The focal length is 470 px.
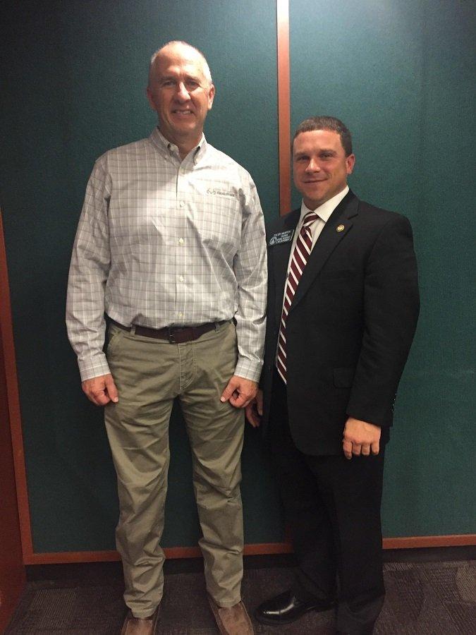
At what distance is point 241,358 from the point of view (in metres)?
1.59

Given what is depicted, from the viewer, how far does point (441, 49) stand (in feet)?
5.65

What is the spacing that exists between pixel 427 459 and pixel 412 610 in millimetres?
557

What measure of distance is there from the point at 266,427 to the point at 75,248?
862 mm

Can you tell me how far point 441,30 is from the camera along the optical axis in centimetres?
171

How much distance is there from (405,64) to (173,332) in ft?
4.23

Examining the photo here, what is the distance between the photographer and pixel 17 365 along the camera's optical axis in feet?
6.13

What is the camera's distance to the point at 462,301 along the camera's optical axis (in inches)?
73.6

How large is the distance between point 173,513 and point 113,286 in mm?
1032

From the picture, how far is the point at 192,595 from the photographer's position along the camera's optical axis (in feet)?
6.13

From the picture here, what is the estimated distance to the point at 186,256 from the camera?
147 centimetres

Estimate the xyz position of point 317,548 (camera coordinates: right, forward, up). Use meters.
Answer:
(0.29, 1.70, -0.83)

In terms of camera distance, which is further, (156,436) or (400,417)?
(400,417)

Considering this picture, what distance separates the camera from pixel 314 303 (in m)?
1.42

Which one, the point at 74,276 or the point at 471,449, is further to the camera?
the point at 471,449

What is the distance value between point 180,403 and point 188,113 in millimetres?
935

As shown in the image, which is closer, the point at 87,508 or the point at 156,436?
the point at 156,436

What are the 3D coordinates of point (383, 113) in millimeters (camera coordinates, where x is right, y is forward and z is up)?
(541, 1755, 755)

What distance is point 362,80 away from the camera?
1731mm

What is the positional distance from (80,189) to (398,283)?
1194 mm

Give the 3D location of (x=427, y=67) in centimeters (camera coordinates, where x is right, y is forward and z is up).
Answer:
(69, 173, 92)
